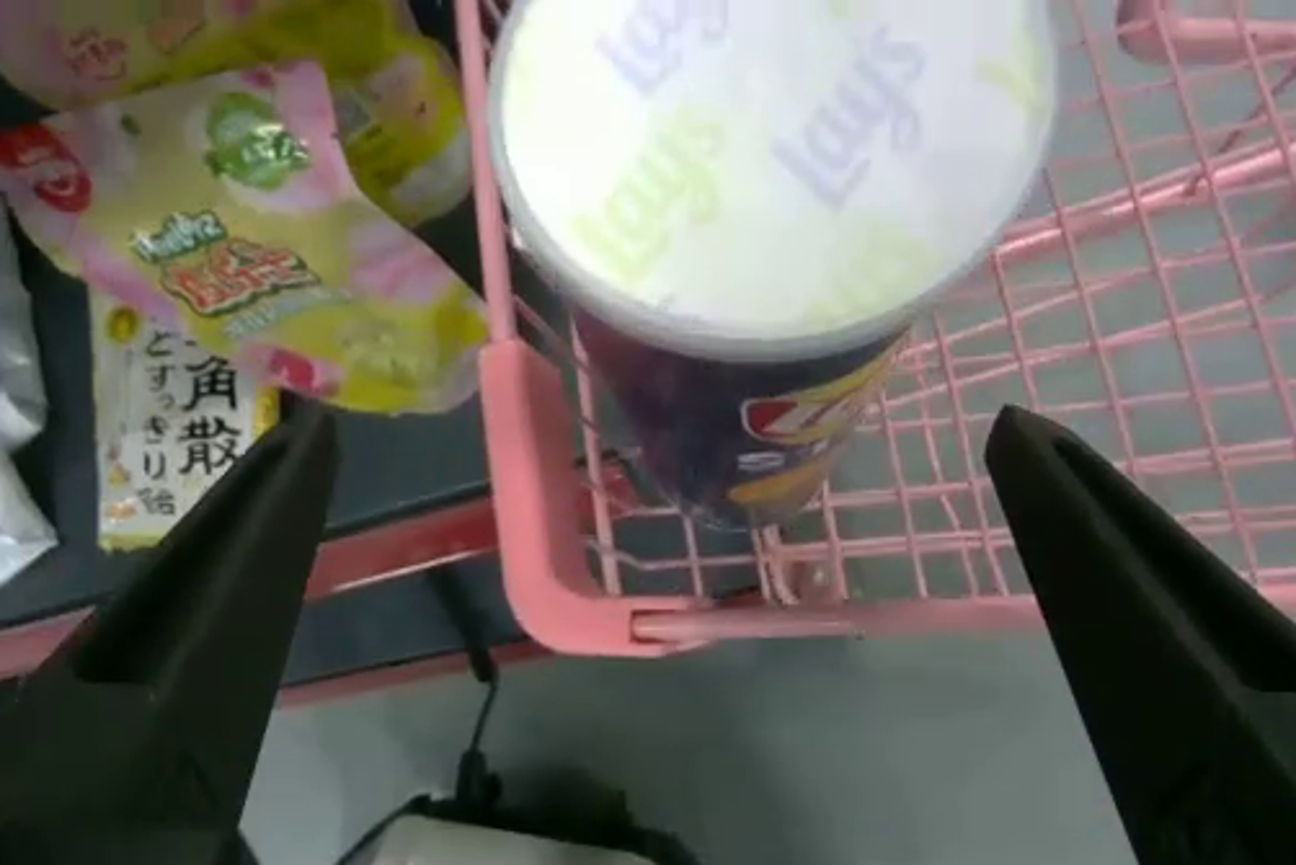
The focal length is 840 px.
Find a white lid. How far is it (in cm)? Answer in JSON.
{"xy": [765, 153], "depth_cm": 9.6}
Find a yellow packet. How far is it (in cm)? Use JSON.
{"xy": [83, 50], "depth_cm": 35.1}
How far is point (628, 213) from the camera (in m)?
0.096
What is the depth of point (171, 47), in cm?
35.0
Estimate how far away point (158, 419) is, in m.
0.495
